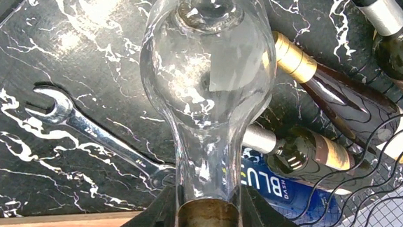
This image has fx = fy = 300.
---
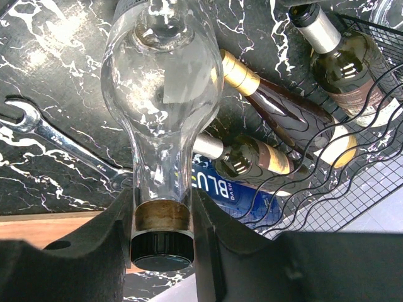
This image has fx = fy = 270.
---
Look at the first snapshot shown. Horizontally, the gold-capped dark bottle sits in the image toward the right.
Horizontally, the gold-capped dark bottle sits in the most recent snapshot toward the right.
